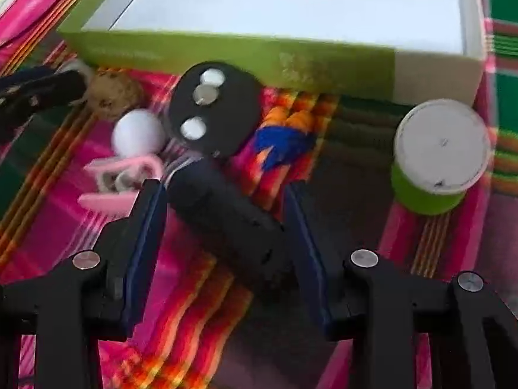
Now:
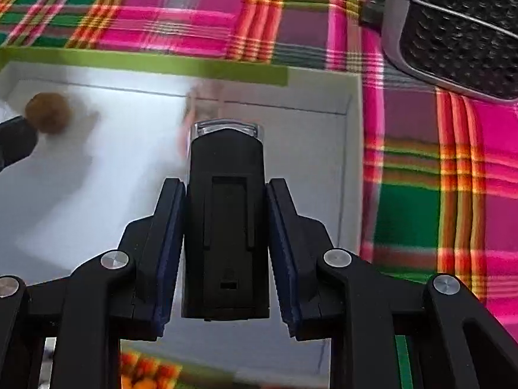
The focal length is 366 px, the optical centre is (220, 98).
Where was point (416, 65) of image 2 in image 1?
out of view
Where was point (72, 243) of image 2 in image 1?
[231, 29]
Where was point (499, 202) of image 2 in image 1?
out of view
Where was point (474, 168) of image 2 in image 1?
out of view
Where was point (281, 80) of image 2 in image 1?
out of view
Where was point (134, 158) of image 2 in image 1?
out of view
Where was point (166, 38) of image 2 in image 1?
out of view
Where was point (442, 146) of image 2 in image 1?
out of view
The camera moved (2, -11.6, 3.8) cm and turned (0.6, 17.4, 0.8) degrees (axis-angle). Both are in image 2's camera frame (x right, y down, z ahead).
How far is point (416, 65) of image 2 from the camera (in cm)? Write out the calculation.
Same point in image 1: out of view, so can't triangulate
Depth ≈ 19.7 cm
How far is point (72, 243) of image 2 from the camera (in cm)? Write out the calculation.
Same point in image 1: (231, 29)
Lens distortion: too large to triangulate
Depth ≈ 17.3 cm
